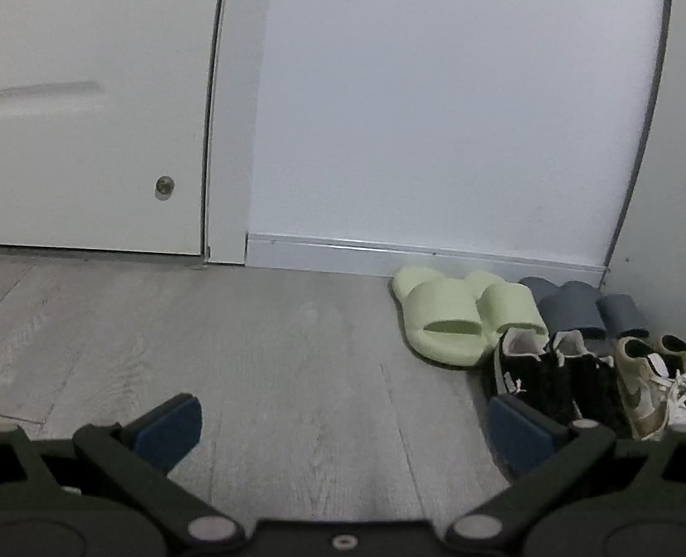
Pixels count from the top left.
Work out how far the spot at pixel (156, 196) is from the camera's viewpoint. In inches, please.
27.0 in from the camera.
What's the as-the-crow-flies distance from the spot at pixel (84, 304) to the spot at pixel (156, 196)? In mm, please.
~212 mm
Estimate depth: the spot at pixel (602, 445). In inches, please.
It's about 3.0 in away.
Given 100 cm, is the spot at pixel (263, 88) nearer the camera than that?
yep
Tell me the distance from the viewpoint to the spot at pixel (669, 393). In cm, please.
Maybe 45.0 cm.
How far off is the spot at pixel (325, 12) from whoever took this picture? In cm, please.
It's 59.2 cm away.
